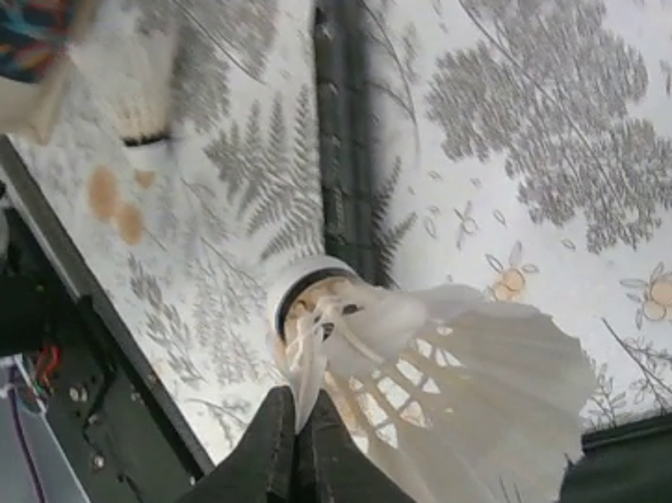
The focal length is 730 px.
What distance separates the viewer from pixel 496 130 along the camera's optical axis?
31.9 centimetres

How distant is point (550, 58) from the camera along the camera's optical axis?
0.992ft

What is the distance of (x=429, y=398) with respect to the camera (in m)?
0.164

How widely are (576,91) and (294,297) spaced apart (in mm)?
179

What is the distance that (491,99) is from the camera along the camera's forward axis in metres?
0.320

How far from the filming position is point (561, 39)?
299mm

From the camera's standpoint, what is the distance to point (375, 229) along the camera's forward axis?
1.189 ft

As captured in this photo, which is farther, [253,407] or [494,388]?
[253,407]

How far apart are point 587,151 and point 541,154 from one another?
0.75 inches

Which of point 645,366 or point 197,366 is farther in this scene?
point 197,366

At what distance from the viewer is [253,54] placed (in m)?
0.414

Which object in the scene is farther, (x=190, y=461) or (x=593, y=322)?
(x=190, y=461)

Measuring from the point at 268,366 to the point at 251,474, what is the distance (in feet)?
1.072

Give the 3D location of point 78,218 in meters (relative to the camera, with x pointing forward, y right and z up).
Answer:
(0.545, -0.195, 0.025)

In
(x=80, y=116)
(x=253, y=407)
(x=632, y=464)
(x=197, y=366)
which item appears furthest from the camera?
(x=80, y=116)

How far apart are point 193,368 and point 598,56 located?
0.981 feet

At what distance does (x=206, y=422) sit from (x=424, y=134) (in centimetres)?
23.4

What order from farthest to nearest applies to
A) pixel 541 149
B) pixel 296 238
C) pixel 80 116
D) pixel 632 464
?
pixel 80 116
pixel 296 238
pixel 541 149
pixel 632 464

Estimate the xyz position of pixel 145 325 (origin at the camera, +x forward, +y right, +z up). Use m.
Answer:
(0.495, -0.132, -0.052)

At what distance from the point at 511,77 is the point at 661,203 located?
3.22 inches

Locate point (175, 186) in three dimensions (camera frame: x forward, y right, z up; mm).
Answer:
(467, -103, 41)

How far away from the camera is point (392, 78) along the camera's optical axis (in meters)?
0.353

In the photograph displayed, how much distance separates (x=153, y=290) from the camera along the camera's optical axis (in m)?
0.488
